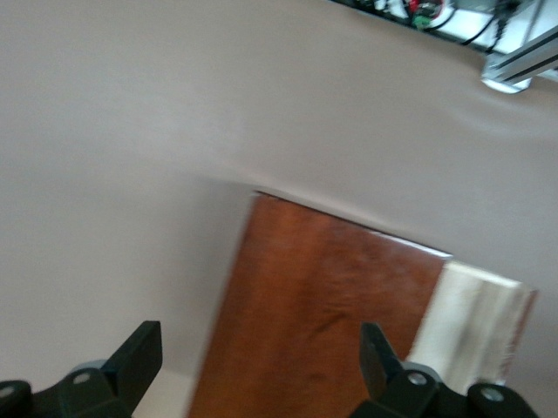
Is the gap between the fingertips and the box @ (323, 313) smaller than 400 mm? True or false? true
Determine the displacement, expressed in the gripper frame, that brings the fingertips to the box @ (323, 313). right 62 mm, down 89 mm and forward 257 mm
